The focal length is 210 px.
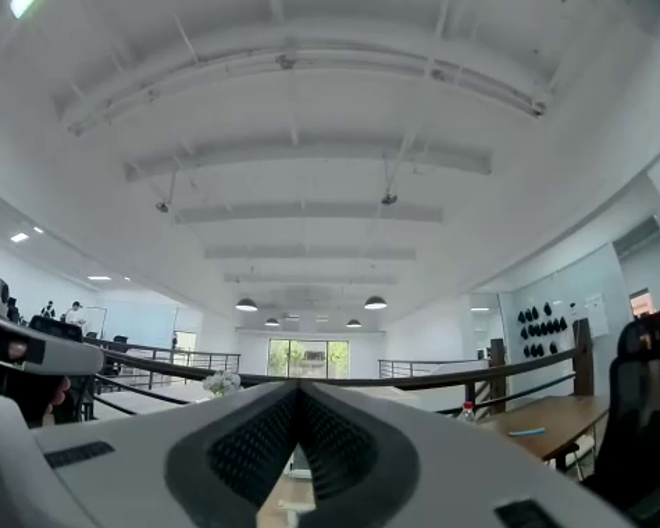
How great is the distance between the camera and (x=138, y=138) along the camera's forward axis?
73.24 inches

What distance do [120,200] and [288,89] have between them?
3400mm

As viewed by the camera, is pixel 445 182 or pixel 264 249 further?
pixel 264 249

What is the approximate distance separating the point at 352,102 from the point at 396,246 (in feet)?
10.303

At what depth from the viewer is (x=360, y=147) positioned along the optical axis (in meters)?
2.549

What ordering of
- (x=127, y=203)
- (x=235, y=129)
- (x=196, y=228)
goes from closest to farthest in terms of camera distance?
(x=235, y=129)
(x=127, y=203)
(x=196, y=228)

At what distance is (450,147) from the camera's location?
246.7 cm

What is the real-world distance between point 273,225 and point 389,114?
276.7 cm

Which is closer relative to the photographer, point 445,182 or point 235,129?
point 235,129

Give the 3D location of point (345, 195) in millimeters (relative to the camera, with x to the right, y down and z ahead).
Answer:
(263, -1136, 3412)

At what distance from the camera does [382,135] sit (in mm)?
2411

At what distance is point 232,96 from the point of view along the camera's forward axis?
1.787 meters

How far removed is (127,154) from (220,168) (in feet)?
4.641

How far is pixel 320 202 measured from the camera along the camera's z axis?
3570mm

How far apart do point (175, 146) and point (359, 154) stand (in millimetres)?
2426

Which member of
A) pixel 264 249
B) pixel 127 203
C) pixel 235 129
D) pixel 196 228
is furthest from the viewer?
pixel 264 249

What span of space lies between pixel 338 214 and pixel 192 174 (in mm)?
2478

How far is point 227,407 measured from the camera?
6.5cm

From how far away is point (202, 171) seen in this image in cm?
269.0

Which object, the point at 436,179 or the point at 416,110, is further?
the point at 436,179

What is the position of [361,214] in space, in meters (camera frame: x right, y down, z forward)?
(0.563, -0.862, 3.644)

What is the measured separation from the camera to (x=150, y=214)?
310.8 centimetres

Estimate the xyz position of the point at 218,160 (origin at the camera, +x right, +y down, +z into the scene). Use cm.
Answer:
(-144.6, -142.3, 242.9)
